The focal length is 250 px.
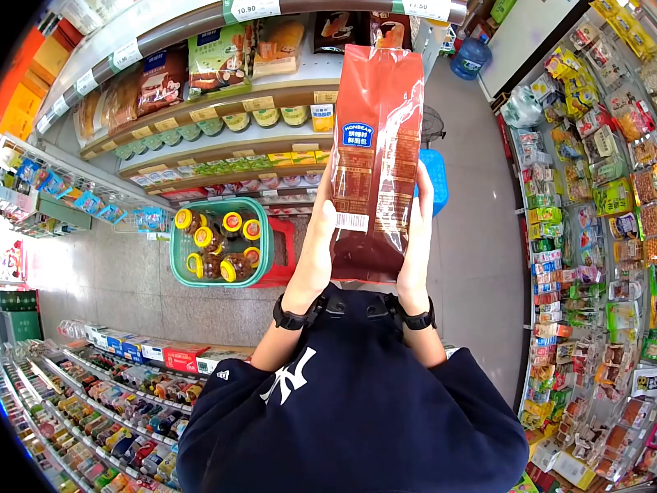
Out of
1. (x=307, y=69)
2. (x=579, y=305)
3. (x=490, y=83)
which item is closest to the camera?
(x=307, y=69)

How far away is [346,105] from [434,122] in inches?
51.78

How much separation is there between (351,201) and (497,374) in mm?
2034

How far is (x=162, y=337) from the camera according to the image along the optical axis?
1.518 metres

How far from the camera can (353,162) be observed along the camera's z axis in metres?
0.218

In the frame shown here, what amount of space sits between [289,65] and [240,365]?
1.676 feet

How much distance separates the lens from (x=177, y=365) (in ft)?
4.157

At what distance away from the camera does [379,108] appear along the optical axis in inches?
7.78

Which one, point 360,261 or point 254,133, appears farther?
point 254,133

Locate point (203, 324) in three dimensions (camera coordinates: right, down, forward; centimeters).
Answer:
(-85.0, 52.4, 150.4)

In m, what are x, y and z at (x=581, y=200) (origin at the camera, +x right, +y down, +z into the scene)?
(1.602, -0.295, 0.974)

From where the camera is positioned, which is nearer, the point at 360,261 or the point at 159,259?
the point at 360,261

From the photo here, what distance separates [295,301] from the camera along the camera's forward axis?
0.988 feet

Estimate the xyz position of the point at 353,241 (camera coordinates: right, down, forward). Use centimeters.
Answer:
(2.5, -0.5, 25.1)

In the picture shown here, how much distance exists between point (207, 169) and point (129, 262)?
63.01 inches

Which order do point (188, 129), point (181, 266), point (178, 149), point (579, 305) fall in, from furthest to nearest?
point (579, 305) > point (181, 266) > point (178, 149) > point (188, 129)

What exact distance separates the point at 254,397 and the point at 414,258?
0.253 metres

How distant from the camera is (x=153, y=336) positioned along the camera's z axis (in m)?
1.514

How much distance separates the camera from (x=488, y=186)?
1.551 meters

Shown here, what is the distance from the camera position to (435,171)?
3.494 feet

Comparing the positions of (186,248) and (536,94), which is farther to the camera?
(536,94)

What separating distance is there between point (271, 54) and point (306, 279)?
0.389m

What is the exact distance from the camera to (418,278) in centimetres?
27.0
